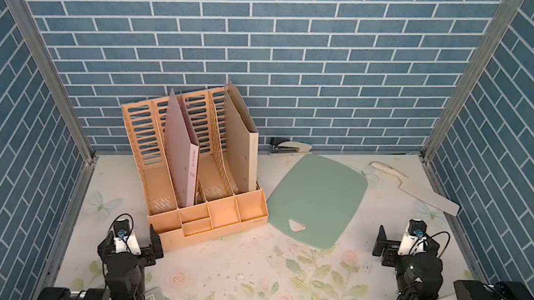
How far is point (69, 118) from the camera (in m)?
1.135
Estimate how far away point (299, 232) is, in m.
1.043
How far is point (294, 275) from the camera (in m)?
0.947
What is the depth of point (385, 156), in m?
1.261
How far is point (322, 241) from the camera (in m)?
1.017
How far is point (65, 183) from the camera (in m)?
1.135
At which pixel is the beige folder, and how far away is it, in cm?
(242, 154), 97.4 cm
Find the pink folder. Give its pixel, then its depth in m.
(183, 169), 0.921 m
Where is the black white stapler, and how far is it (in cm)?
(277, 144), 122.3 cm
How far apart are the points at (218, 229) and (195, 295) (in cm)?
18.4
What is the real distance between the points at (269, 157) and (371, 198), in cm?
35.8
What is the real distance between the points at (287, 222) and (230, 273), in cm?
23.2
